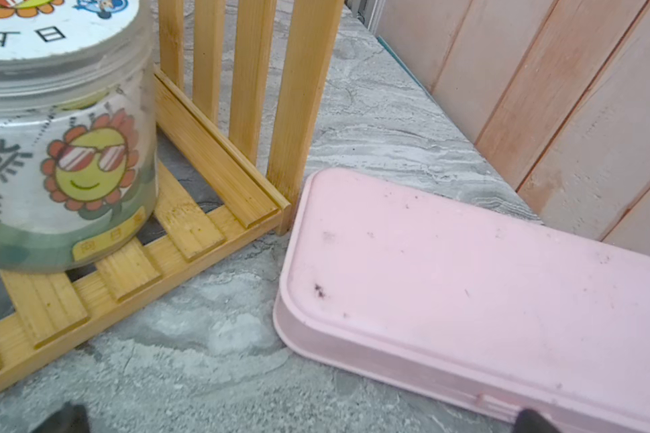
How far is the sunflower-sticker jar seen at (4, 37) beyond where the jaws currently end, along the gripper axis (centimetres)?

about 6.9cm

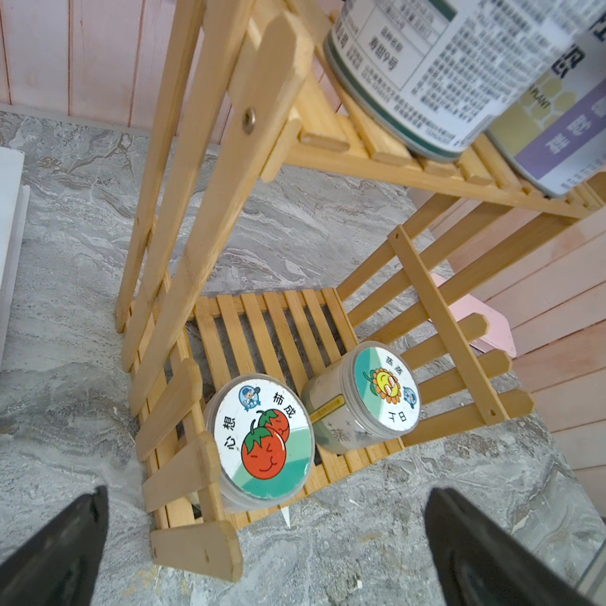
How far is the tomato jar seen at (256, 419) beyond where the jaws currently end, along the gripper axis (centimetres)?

about 11.6cm

